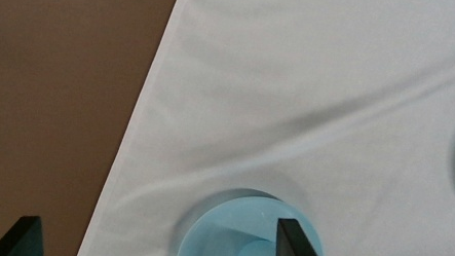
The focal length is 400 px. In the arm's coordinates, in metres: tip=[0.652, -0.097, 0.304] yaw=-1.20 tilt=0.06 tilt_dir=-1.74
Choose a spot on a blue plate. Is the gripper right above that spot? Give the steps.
Blue plate: pixel (240, 221)
Going straight down, the gripper lands at: (161, 111)
Error right in the image ≈ 0.094 m
Error up in the image ≈ -0.142 m
Image right, in the arm's axes = (cos(yaw), sin(yaw)) = (cos(-1.20), sin(-1.20)) = (0.362, -0.932)
Image up, in the arm's axes = (-sin(yaw), cos(yaw)) = (0.932, 0.362)
Move = error right × image right + error up × image up = 0.094 × (0.362, -0.932) + (-0.142) × (0.932, 0.362) = (-0.098, -0.139) m
New position = tip + move = (0.652, -0.097) + (-0.098, -0.139) = (0.554, -0.236) m
Distance to move = √((-0.098)² + (-0.139)²) = 0.170 m
Lined up (within 0.02 m)? 0.170 ≥ 0.02, so no
